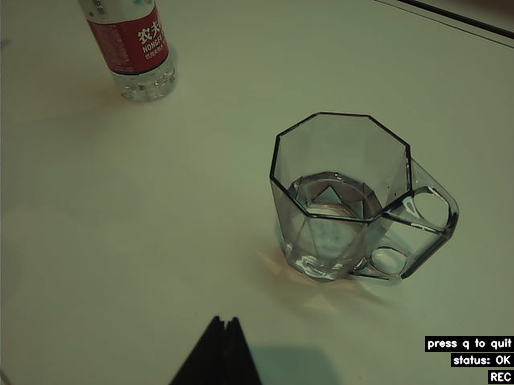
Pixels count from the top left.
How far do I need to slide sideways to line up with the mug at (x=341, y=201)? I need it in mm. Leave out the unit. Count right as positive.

69

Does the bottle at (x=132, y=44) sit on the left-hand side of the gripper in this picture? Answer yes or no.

yes

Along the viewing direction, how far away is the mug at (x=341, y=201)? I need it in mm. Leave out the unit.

290

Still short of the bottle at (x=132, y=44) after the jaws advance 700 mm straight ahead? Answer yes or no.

no

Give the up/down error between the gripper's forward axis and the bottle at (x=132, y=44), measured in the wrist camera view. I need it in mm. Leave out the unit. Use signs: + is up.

21

